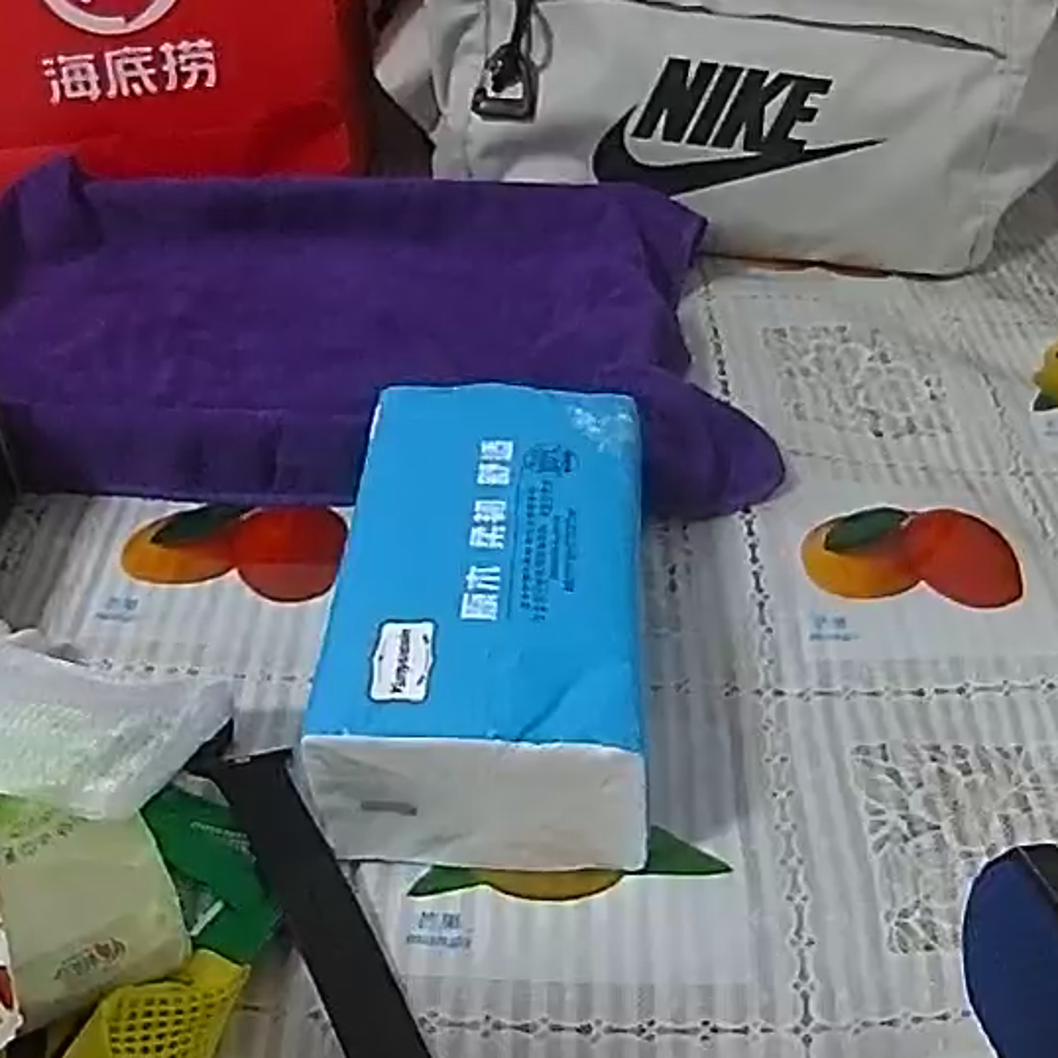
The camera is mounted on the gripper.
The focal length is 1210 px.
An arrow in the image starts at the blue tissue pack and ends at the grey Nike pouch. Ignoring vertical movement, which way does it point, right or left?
right
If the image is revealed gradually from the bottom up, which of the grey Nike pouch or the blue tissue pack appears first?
the blue tissue pack
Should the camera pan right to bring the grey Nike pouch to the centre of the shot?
yes
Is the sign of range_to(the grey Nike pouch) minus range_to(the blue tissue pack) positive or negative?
positive
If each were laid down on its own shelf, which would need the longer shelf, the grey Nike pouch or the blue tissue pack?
the grey Nike pouch
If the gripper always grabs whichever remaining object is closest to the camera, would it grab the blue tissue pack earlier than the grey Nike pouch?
yes
